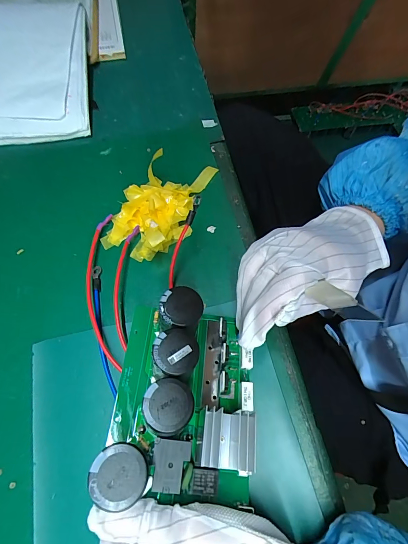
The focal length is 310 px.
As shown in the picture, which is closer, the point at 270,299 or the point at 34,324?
the point at 270,299

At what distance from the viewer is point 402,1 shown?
2.495 feet

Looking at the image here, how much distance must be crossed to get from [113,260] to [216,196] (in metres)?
0.139

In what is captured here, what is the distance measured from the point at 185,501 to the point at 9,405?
177 millimetres

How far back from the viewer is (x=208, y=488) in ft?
0.702

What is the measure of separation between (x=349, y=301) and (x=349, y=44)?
966mm

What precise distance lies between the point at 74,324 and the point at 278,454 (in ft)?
0.717

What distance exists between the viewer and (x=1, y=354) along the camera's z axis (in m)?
0.290

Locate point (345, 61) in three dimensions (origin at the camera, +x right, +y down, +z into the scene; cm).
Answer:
(41.3, -61.5, 90.1)

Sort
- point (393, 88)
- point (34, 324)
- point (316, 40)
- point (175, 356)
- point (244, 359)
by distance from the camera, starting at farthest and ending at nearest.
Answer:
1. point (393, 88)
2. point (316, 40)
3. point (34, 324)
4. point (244, 359)
5. point (175, 356)

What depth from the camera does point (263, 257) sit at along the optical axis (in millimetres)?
255

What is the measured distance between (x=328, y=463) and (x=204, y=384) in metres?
0.122

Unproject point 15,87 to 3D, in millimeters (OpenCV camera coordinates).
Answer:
(-231, -227, 379)

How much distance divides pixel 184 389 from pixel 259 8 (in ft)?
2.498

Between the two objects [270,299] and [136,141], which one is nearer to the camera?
[270,299]

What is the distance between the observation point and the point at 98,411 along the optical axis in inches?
10.85

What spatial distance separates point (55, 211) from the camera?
354 mm

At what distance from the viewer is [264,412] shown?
0.877 feet

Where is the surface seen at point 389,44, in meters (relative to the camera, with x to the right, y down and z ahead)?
(0.525, -0.646, 0.877)

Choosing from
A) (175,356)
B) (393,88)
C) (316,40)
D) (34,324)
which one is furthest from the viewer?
(393,88)

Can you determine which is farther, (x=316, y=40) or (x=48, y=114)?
(x=316, y=40)

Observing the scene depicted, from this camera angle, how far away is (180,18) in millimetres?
498

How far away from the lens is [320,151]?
1061 mm
